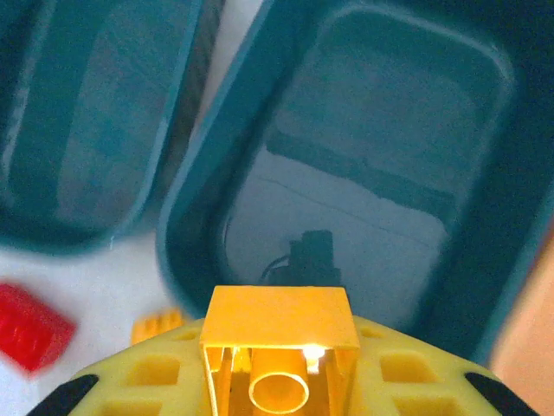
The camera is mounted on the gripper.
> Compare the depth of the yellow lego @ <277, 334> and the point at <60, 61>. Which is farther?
point at <60, 61>
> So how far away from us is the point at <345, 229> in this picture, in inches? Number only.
8.7
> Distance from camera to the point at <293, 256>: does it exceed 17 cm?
Yes.
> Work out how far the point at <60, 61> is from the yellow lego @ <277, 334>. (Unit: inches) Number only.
11.2
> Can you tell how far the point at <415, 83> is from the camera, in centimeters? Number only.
22.7
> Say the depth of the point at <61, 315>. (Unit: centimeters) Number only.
23.5
